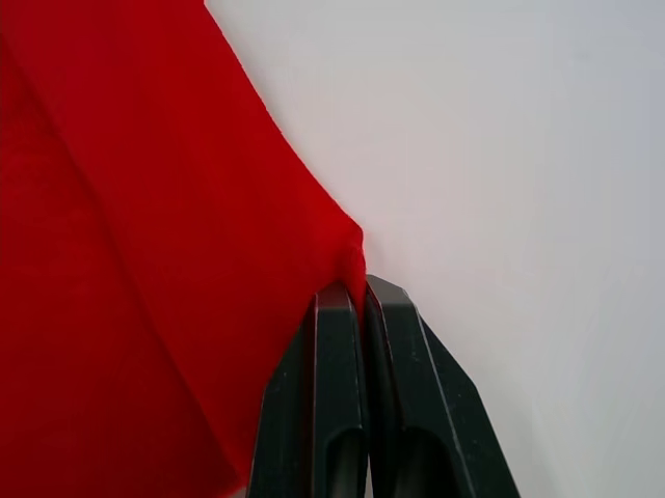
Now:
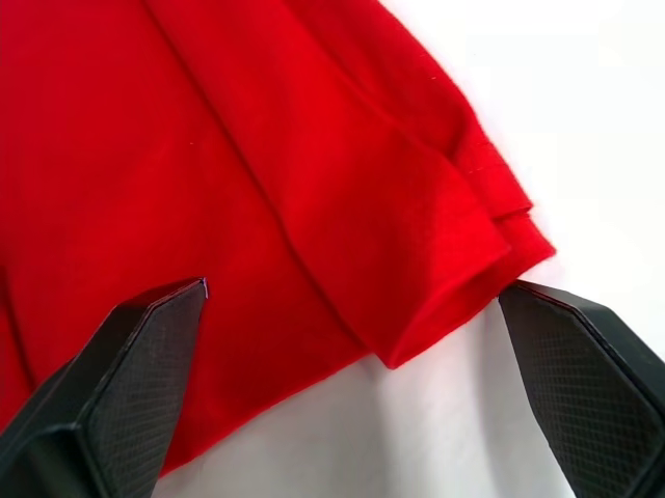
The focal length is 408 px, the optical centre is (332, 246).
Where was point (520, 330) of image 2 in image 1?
on the gripper
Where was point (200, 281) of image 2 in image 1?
on the gripper
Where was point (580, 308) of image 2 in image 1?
on the gripper
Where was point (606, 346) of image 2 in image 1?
on the gripper
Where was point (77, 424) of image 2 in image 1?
on the gripper
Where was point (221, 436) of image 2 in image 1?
out of view
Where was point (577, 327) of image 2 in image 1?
on the gripper
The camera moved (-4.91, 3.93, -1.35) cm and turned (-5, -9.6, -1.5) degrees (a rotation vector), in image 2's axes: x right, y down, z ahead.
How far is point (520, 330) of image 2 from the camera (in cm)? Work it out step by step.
Same point in image 1: it moves with the camera, so can't triangulate
Depth ≈ 8.8 cm
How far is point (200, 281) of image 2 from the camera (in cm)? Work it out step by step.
Same point in image 1: it moves with the camera, so can't triangulate
Depth ≈ 9.8 cm
